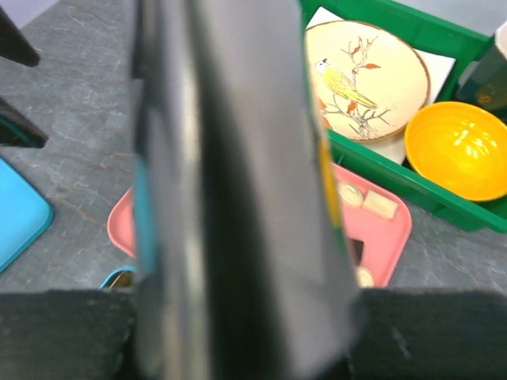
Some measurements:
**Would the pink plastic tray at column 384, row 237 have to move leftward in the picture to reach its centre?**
Yes.

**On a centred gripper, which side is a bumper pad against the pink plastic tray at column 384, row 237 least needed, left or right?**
Left.

